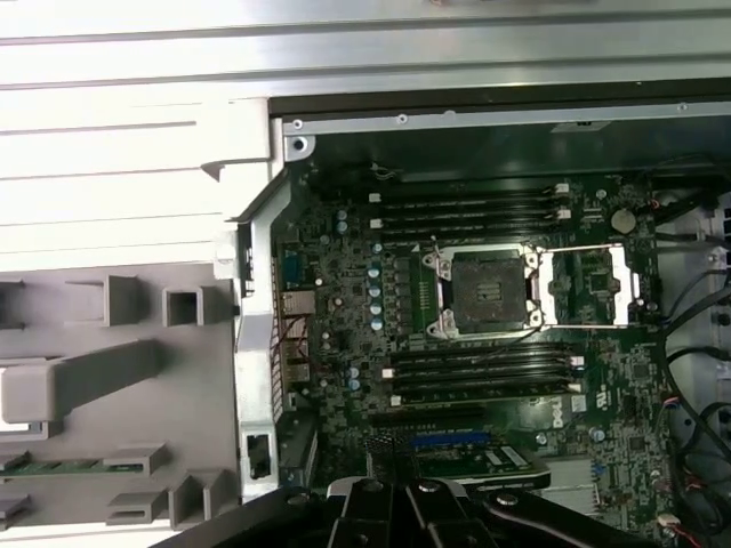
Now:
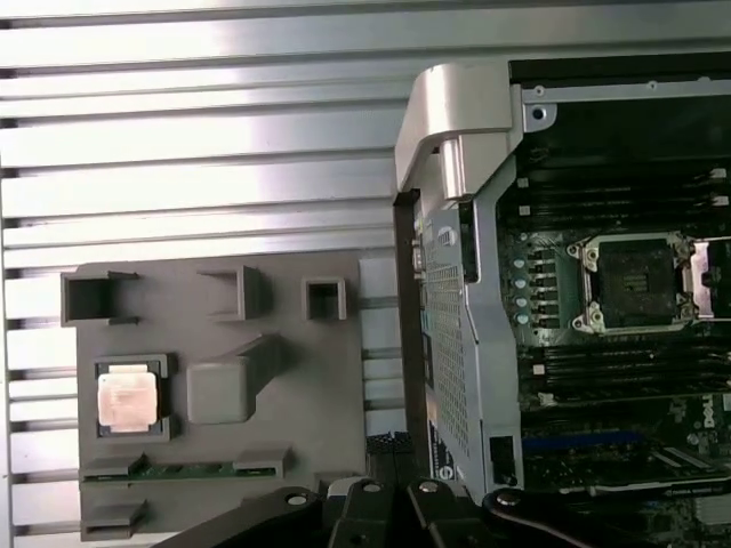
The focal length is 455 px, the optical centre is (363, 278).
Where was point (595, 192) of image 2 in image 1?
[450, 205]
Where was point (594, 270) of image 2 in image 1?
[448, 279]
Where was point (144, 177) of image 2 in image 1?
[32, 191]
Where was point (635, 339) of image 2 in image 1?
[488, 344]
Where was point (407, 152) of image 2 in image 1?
hidden
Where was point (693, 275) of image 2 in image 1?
[541, 284]
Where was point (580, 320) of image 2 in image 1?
[435, 326]
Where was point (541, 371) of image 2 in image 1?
[390, 375]
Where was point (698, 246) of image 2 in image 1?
[544, 256]
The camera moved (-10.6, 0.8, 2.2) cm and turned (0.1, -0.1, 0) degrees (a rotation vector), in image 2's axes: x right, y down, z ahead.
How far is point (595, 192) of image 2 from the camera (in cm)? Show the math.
In image 1: (450, 205)
Lens distortion: small
Corrected for the turn = (450, 205) rotated by (-0.1, 0.1, 0) degrees = (451, 206)
Parallax in x = 451 - 595 = -144 px
Pixels from centre = 451 - 363 = 88 px
Depth = (focal length × move right - pixels from centre × move ahead) / parallax = (455 × (-10.6) - 88 × 2.2) / (-144) = (-4823 - 193.6) / (-144) = -5016.6 / (-144) = 34.8 cm
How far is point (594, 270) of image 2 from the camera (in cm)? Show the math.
In image 1: (448, 279)
Lens distortion: small
Corrected for the turn = (448, 279) rotated by (-0.1, 0.1, 0) degrees = (449, 280)
Parallax in x = 449 - 594 = -145 px
Pixels from centre = 449 - 363 = 86 px
Depth = (focal length × move right - pixels from centre × move ahead) / parallax = (455 × (-10.6) - 86 × 2.2) / (-145) = (-4823 - 189.2) / (-145) = -5012.2 / (-145) = 34.6 cm
